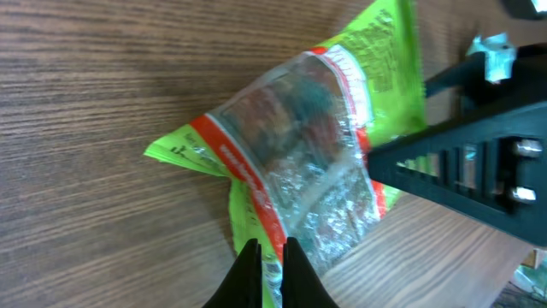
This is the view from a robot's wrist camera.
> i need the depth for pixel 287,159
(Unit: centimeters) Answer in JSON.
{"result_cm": 13.2}
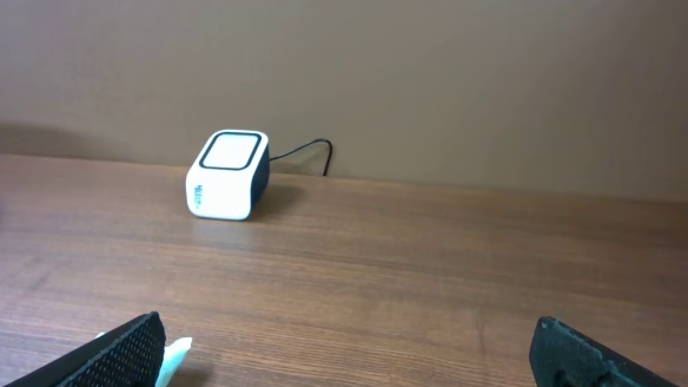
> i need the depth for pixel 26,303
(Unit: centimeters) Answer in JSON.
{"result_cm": 36.4}
